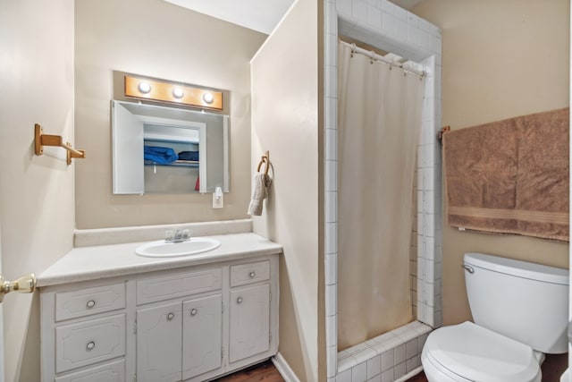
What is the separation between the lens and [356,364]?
1392mm

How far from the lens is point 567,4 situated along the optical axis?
47.7 inches

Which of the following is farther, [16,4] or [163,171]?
[163,171]

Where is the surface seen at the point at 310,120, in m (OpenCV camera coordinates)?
(0.13, -0.37, 1.36)

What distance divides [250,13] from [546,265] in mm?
2448

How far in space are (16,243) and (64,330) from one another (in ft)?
1.60

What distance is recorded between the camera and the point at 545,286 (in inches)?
46.1

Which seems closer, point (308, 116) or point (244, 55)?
point (308, 116)

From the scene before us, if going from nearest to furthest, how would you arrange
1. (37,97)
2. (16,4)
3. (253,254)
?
(16,4)
(37,97)
(253,254)

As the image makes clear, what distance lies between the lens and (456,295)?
1.67 metres

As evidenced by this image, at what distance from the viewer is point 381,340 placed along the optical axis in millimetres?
1562

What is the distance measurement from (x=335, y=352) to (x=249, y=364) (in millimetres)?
609

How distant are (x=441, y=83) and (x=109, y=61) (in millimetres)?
2240

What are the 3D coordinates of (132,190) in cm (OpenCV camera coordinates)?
(-106, -1, 178)

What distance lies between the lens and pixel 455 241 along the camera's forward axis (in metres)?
1.67

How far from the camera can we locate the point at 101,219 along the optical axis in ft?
5.60

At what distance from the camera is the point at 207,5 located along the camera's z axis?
1.92m

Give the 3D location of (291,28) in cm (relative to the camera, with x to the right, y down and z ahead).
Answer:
(3, -96, 151)

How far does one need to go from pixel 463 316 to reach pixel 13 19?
2.63 m

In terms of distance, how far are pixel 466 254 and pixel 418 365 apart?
2.53 feet

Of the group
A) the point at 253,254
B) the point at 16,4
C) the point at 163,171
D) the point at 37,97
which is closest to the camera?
the point at 16,4

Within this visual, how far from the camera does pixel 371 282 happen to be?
1.56 metres

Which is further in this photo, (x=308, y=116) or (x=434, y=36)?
(x=434, y=36)
